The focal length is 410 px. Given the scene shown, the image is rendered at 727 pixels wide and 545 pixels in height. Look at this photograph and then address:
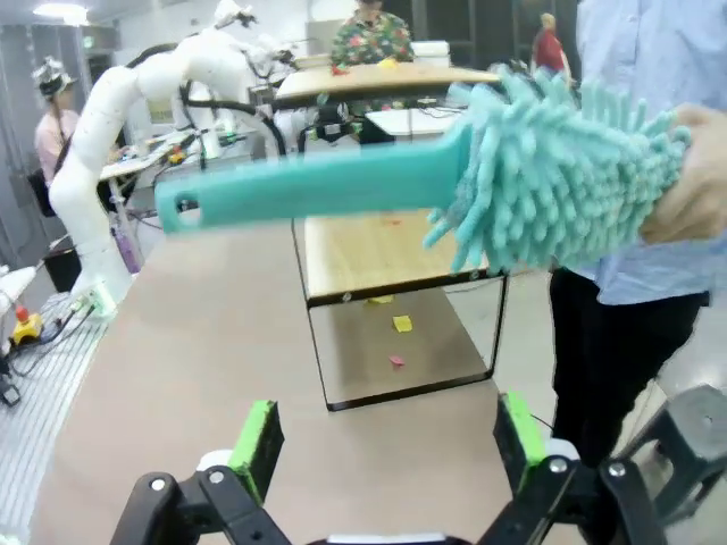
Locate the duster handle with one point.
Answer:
[318,181]

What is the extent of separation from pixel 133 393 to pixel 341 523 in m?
0.38

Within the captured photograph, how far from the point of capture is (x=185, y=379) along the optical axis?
0.56 m

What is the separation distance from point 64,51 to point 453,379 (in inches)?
187.31

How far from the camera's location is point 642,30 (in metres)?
0.36

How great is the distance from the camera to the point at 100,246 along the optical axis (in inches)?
35.64

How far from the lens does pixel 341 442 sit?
423 mm

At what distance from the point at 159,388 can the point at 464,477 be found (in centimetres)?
43.2

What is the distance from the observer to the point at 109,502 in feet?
1.26

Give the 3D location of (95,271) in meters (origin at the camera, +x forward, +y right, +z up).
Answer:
(0.943, -0.668, 0.032)

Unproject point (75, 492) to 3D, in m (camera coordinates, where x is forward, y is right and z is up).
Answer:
(0.395, -0.350, -0.263)

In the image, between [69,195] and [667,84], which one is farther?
[69,195]

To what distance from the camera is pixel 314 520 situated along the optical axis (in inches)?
13.61

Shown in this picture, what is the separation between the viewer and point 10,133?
97.86 inches

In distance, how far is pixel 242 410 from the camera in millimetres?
487

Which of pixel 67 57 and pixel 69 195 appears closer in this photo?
pixel 69 195

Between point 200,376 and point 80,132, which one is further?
point 80,132

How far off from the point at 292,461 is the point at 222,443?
0.10 metres
